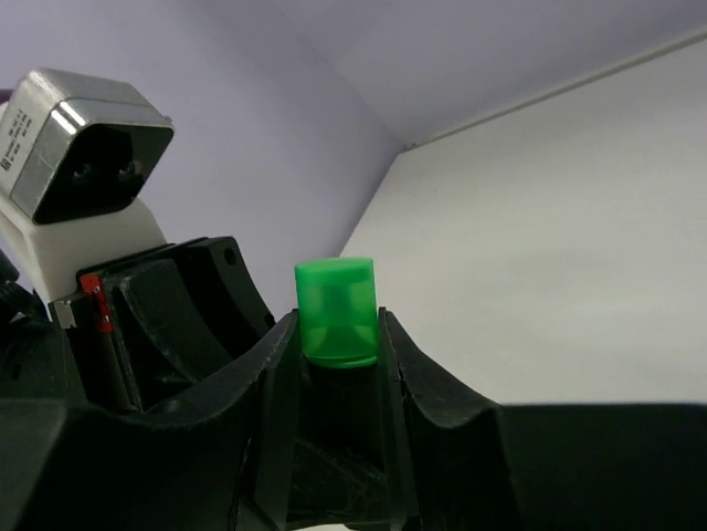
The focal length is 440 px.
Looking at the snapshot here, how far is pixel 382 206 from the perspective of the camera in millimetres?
681

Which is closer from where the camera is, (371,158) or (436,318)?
(436,318)

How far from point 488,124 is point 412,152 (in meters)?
0.151

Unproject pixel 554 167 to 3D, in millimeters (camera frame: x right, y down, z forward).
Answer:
(207, -105, 452)

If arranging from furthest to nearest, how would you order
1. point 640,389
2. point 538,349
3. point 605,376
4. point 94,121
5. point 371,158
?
point 371,158
point 538,349
point 605,376
point 640,389
point 94,121

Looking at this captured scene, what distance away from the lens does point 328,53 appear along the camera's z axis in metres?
0.813

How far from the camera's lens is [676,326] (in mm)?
285

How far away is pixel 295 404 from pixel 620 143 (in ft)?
1.376

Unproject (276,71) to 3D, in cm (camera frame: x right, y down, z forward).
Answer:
(-13.9, -34.7, 76.5)

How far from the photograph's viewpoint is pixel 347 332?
0.137 m

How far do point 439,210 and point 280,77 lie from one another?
41.0cm

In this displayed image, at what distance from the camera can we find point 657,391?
0.272 meters

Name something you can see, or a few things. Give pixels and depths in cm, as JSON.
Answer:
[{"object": "green cap", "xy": [337, 308], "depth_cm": 13.7}]

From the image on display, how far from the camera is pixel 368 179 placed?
0.824 m

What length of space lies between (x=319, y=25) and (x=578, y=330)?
684 millimetres

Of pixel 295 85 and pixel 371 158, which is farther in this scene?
pixel 371 158

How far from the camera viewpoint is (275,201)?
30.01 inches

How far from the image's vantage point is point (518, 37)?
0.619m
